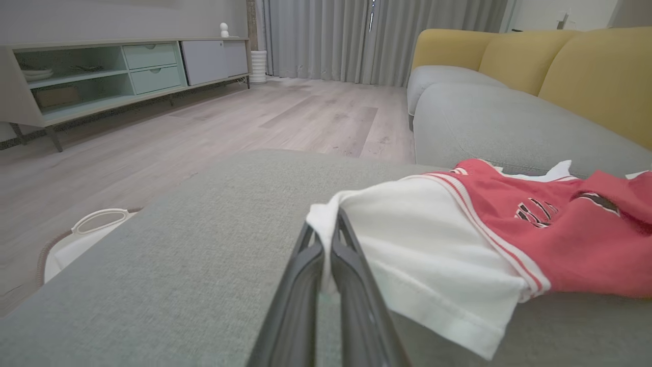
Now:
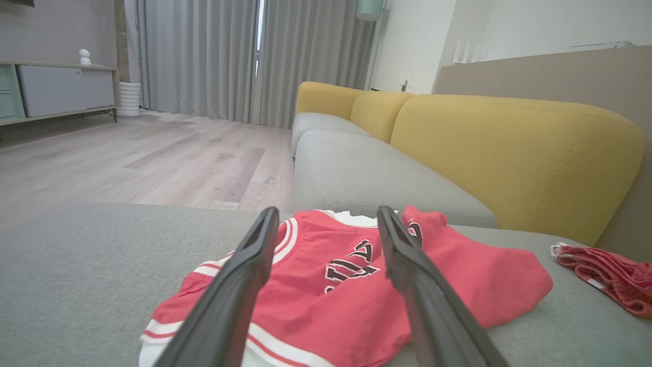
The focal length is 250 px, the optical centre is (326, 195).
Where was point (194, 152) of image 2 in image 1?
[313, 113]
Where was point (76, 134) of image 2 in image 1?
[221, 99]
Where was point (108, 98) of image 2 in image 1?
[242, 66]
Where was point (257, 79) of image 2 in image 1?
[371, 34]
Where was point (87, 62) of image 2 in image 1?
[226, 34]
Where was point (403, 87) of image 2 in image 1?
[560, 24]
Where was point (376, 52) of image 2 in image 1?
out of view
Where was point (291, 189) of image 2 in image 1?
[408, 150]
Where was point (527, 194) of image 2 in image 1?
out of view
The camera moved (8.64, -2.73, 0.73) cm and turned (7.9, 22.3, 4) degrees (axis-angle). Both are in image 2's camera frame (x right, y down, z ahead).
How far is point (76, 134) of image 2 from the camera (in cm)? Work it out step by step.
Same point in image 1: (221, 99)
Lens distortion: too large to triangulate
Depth: about 180.1 cm
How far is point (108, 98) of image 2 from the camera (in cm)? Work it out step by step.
Same point in image 1: (242, 66)
Lens distortion: too large to triangulate
Depth: about 212.9 cm
